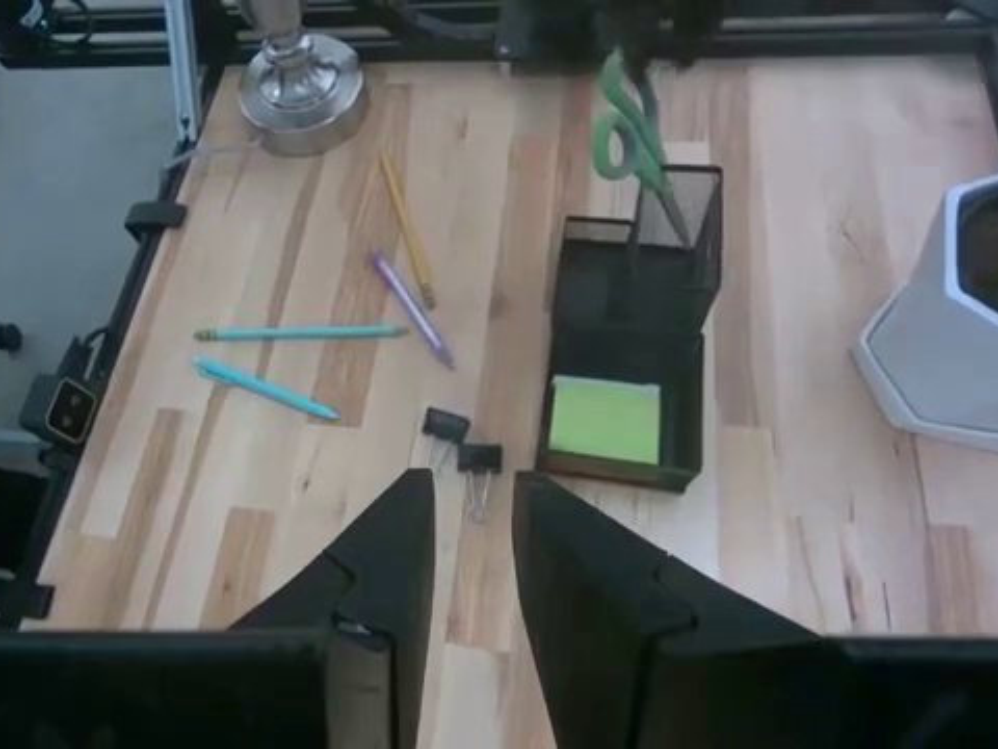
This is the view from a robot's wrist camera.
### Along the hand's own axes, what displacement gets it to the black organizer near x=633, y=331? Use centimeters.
Move 15.4 cm to the right, 8.5 cm down and 37.7 cm forward.

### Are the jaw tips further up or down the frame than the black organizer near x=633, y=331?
In the frame, the jaw tips appear further down.

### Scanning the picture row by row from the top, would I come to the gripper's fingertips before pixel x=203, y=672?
Yes.

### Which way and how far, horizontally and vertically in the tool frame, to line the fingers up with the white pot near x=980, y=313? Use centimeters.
Aligning the claw with the white pot near x=980, y=313 in the tool frame takes 29.3 cm to the right and 3.6 cm down.

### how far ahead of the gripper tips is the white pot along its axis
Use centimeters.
The white pot is 24.8 cm ahead.

